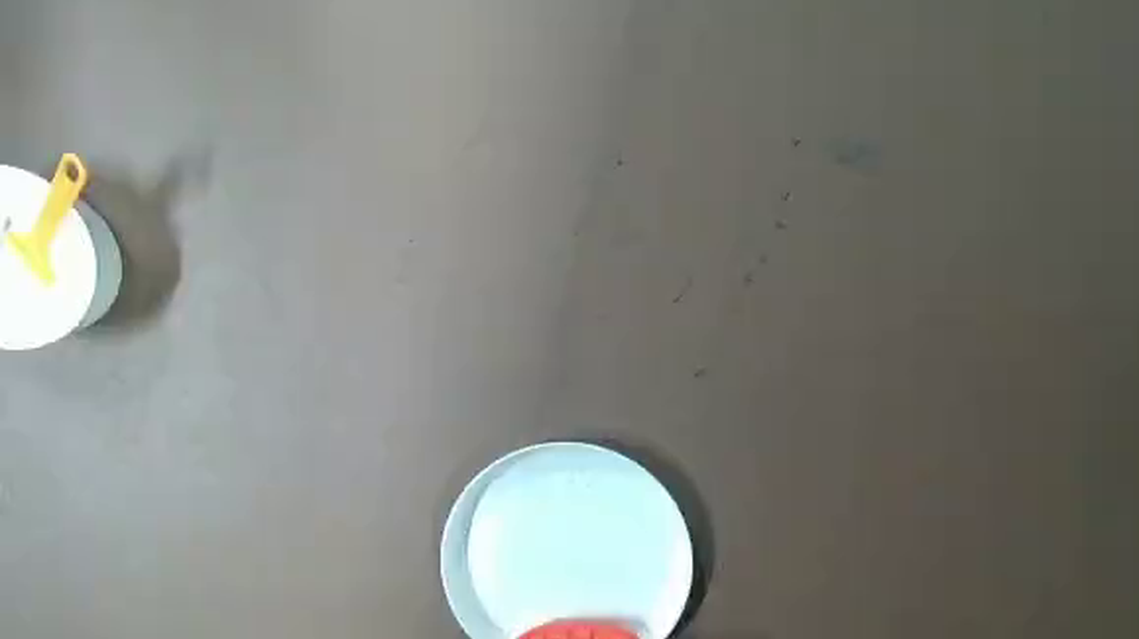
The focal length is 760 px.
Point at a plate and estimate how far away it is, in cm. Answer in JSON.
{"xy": [561, 529], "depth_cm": 56.6}
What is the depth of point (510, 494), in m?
0.561
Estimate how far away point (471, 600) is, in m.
0.571
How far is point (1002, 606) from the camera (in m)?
0.572
